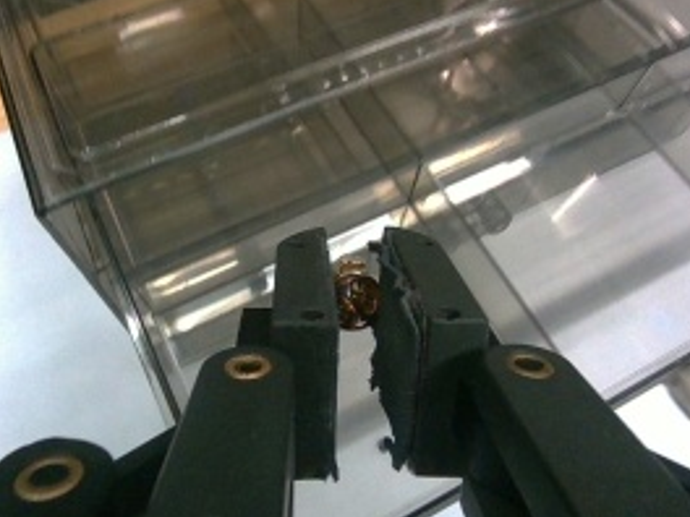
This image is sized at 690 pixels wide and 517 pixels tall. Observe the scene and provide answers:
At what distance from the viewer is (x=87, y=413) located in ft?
0.63

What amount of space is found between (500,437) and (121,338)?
0.568ft

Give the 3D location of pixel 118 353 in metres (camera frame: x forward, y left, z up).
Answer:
(0.204, 0.084, -0.035)

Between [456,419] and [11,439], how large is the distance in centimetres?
17.4

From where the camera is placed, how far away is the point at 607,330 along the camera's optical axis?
0.22m

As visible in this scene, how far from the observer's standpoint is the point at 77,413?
0.632ft

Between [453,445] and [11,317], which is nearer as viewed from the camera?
[453,445]

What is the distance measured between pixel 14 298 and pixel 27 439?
56 mm

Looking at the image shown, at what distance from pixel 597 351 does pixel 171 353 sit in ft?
0.51

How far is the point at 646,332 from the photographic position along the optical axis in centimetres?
21.8

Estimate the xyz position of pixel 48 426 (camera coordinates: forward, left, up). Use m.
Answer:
(0.190, 0.104, -0.059)

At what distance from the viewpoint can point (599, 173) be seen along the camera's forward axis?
0.823 feet

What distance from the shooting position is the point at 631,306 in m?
0.22

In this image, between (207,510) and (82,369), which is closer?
(207,510)

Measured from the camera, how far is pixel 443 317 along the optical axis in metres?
0.08

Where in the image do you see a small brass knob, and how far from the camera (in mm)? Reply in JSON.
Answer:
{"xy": [351, 298], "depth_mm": 98}

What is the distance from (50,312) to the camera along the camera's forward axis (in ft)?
0.69

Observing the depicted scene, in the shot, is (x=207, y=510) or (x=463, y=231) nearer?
(x=207, y=510)
